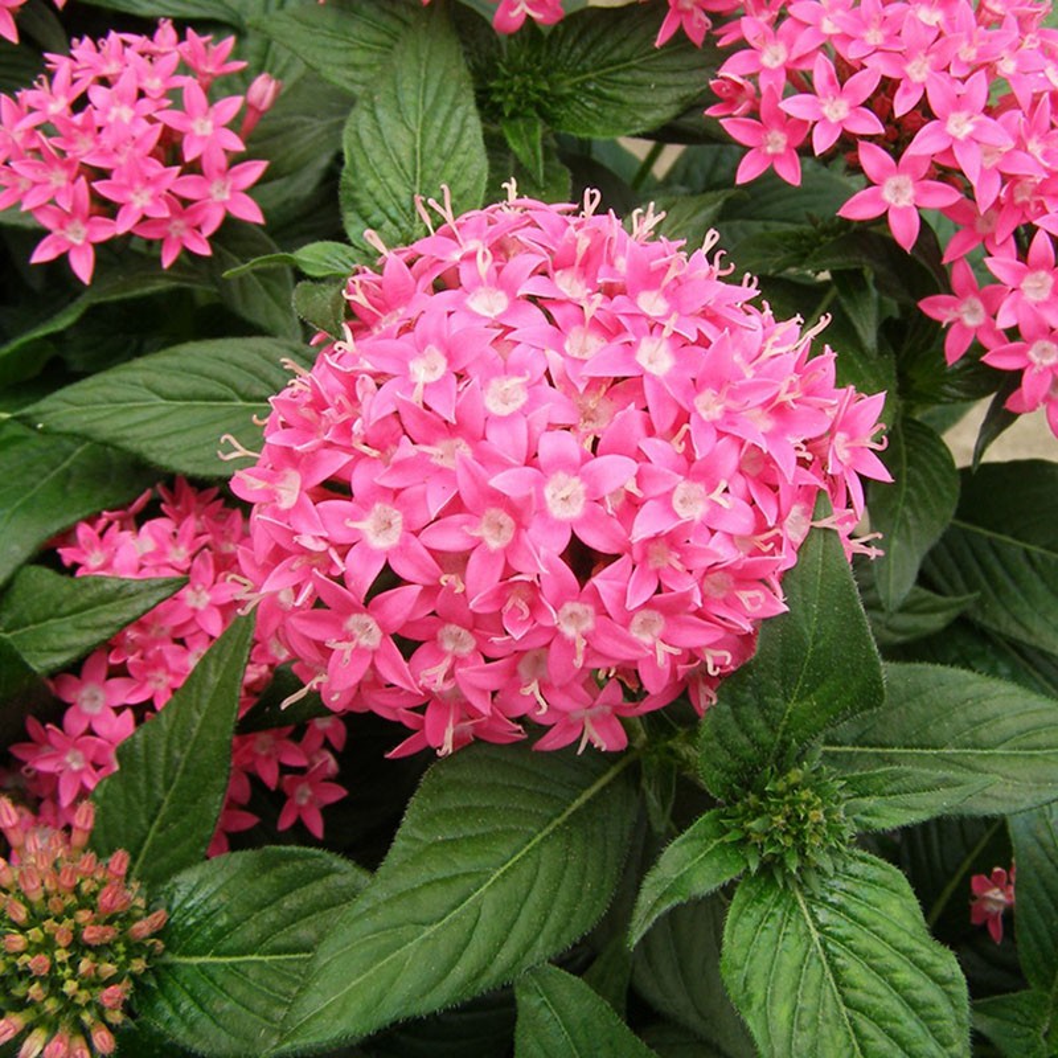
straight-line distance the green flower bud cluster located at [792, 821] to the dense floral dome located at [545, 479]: 5.9 centimeters
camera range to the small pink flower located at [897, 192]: 27.6 centimeters
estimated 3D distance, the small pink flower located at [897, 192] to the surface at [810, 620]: 7.9 centimeters
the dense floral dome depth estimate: 21.8 centimeters
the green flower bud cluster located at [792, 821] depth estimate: 23.9 centimeters
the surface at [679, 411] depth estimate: 22.8 centimeters
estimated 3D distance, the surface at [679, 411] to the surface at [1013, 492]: 13.5 centimeters
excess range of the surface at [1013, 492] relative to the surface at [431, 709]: 10.6 centimeters
